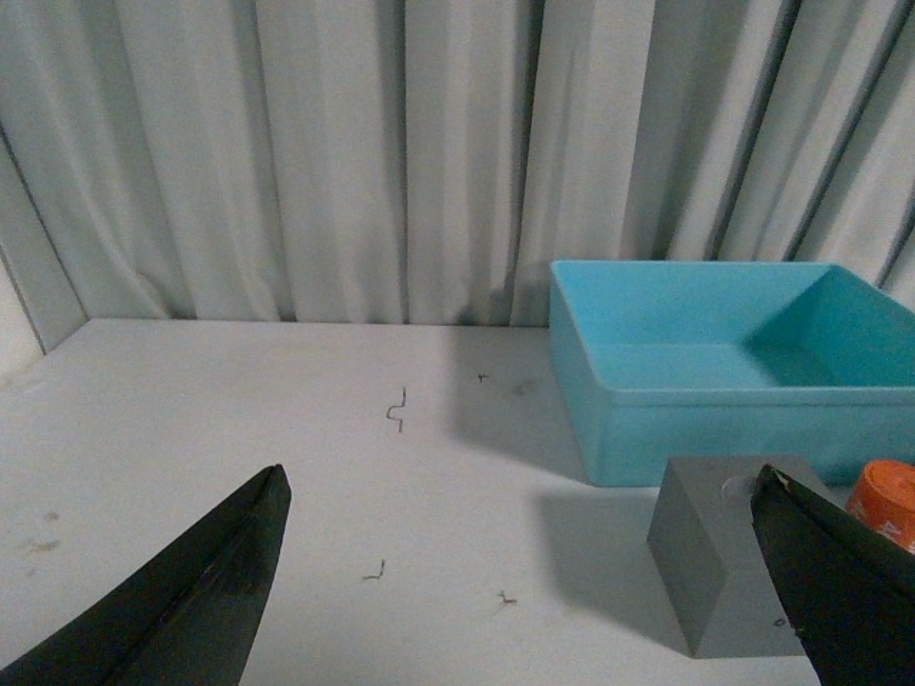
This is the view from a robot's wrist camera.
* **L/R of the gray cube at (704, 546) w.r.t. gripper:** right
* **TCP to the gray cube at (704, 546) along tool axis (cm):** 14.3
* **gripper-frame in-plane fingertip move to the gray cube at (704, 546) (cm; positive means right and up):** 13.0, -18.5
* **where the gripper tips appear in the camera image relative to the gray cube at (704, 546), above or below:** above
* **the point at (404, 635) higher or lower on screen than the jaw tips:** lower
